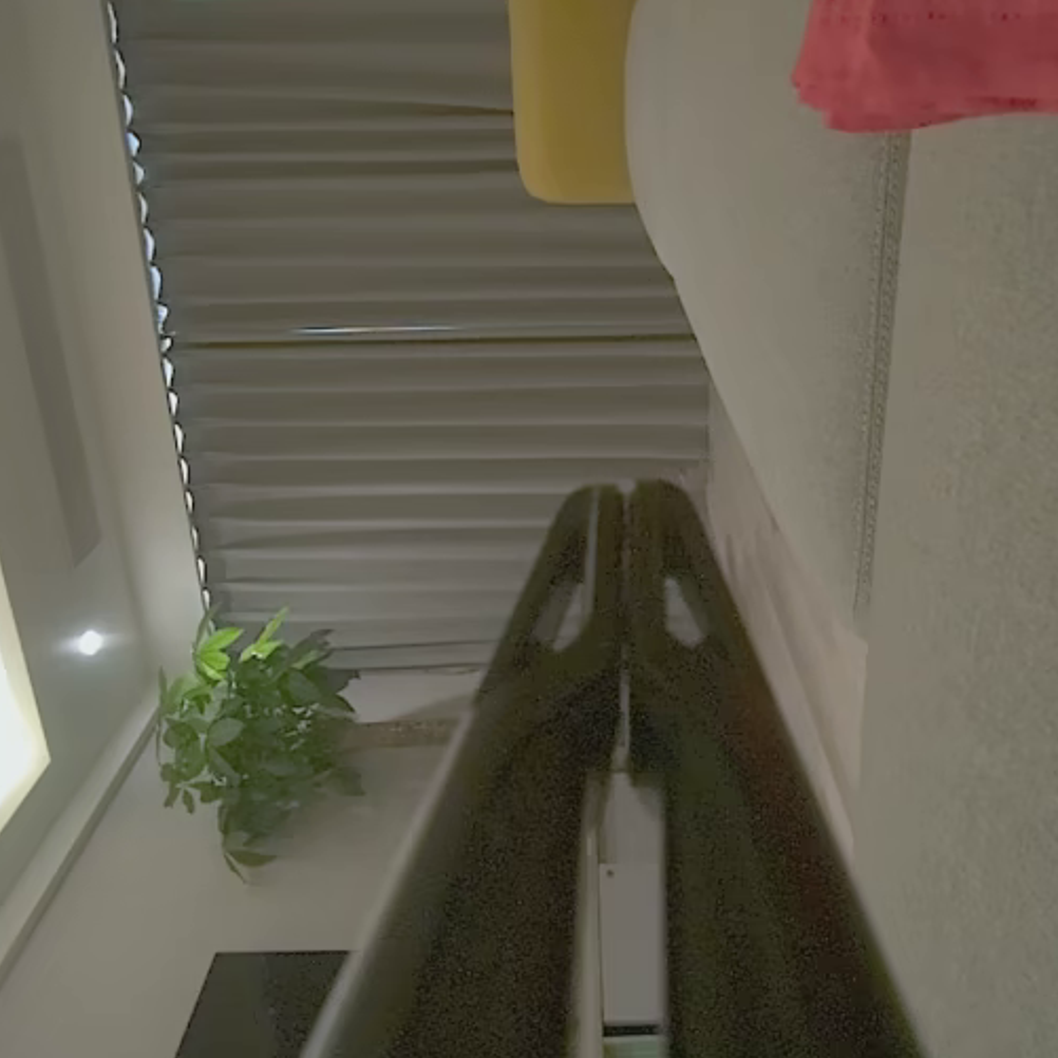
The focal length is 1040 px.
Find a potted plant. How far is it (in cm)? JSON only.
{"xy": [252, 725], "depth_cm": 344.6}
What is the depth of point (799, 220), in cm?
65.8
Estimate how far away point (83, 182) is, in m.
3.608
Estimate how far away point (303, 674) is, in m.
3.506
